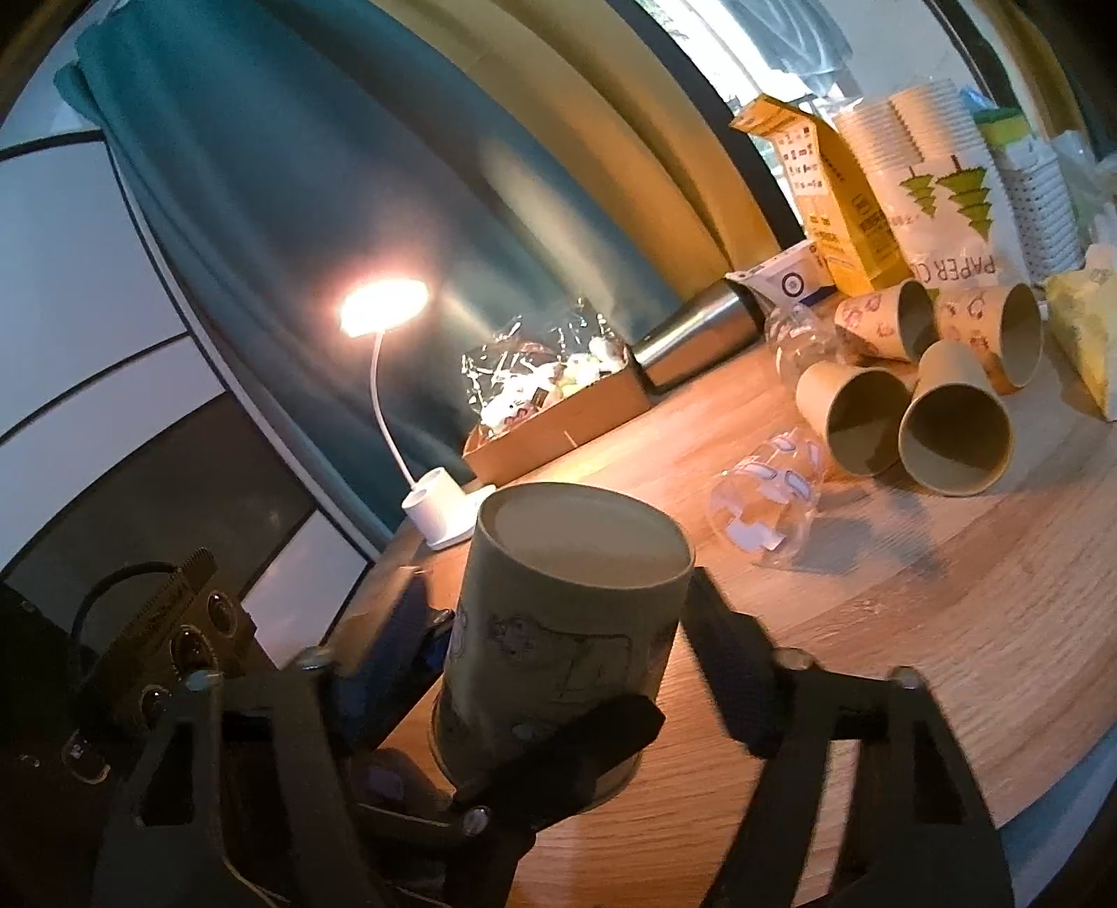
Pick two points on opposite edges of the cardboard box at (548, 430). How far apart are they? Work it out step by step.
True size ≈ 25.3 cm
Opposite edges: (468, 464), (644, 391)
Size in pixels = sqrt((644 - 468)^2 + (464 - 391)^2) = 191 px
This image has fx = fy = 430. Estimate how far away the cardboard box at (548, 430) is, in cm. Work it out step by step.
Depth = focal length * true size / size in pixels = 430 * 25.3 / 191 = 57.0 cm
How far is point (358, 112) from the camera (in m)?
0.434
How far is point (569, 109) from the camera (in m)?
0.376
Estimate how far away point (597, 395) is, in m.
0.520
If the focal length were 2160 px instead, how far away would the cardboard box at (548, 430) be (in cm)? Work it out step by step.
Depth = focal length * true size / size in pixels = 2160 * 25.3 / 191 = 286.1 cm
